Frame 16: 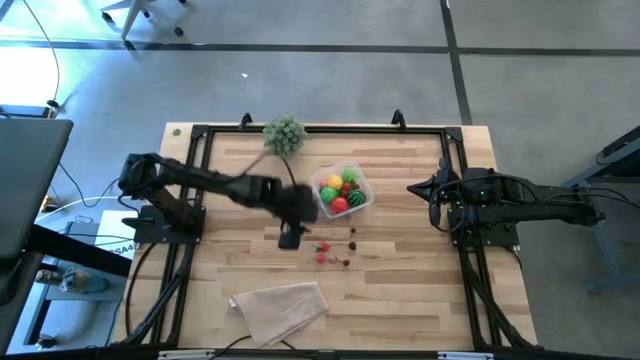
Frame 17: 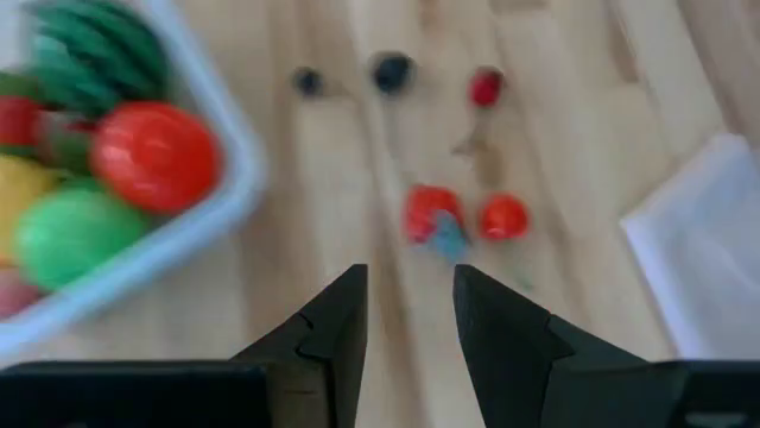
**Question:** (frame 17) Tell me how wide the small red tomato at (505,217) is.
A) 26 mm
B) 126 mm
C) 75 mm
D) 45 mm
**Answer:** A)

